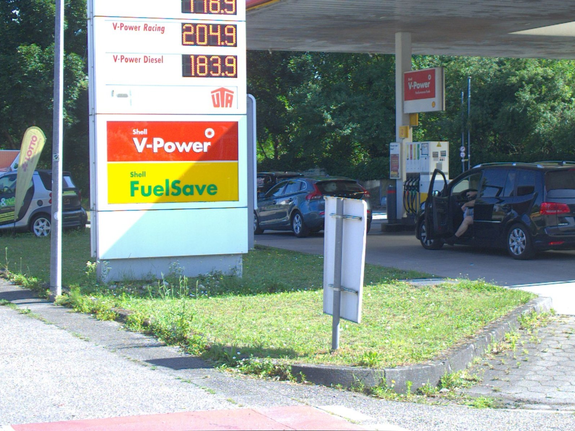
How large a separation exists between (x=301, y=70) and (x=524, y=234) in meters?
26.9

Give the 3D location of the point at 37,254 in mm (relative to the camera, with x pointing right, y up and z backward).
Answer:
(-4468, -691, -21973)

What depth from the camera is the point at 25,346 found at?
11.4 metres

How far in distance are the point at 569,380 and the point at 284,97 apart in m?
39.4

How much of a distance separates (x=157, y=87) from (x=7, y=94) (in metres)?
29.4

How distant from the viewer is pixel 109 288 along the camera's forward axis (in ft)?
49.5

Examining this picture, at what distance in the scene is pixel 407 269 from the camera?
19473mm

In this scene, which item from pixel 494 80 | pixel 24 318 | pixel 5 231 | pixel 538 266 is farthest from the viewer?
pixel 494 80

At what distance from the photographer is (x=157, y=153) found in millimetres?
15699

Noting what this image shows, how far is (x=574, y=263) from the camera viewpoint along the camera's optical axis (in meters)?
19.8

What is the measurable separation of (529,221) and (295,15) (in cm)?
793

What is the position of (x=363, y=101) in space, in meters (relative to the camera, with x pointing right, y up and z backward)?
(2.90, 4.33, -46.93)

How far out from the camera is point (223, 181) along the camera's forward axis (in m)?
16.0

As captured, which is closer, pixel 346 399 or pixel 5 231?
pixel 346 399

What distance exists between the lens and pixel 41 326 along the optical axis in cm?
1289

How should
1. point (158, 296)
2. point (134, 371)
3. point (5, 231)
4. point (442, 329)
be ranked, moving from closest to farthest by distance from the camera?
1. point (134, 371)
2. point (442, 329)
3. point (158, 296)
4. point (5, 231)

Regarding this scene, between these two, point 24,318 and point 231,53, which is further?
point 231,53

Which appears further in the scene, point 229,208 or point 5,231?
point 5,231

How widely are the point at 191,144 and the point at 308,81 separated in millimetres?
31601

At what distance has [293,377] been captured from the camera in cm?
956

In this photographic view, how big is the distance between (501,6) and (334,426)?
1837cm

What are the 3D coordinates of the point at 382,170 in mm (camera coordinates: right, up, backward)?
(3669, 1714, -47327)

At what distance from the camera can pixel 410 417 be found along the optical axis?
844 centimetres
